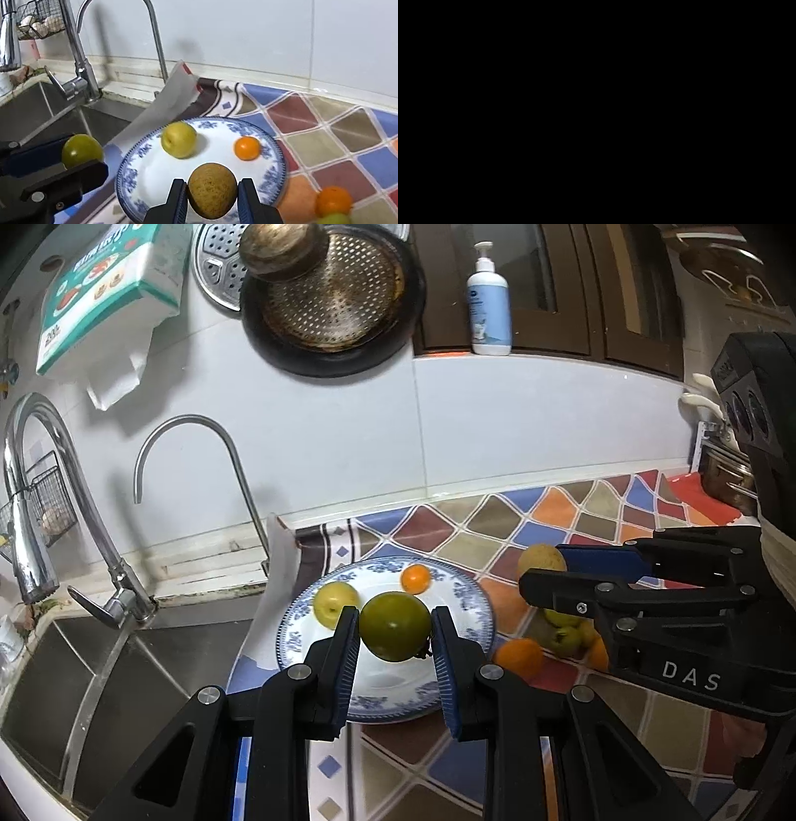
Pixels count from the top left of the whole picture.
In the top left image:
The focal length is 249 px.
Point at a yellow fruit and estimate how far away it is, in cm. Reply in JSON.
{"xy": [178, 139], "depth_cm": 31.9}
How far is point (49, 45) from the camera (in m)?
0.781
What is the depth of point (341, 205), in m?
0.215
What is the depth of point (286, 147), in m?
0.341
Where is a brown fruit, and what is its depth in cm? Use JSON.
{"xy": [212, 191], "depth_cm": 11.2}
